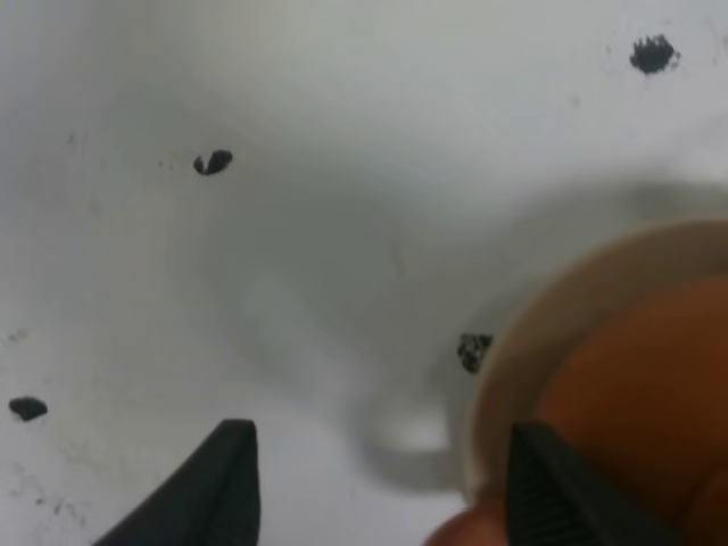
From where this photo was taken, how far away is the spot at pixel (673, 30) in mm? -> approximately 155 mm
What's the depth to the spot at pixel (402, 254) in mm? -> approximately 161 mm
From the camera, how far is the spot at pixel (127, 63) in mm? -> approximately 163 mm
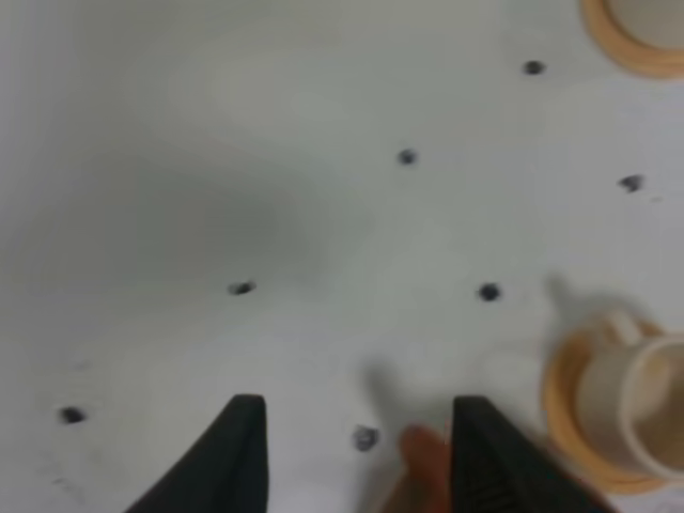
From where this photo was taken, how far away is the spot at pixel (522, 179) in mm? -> approximately 292 mm
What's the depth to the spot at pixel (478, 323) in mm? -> approximately 276 mm
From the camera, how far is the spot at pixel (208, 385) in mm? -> approximately 256 mm
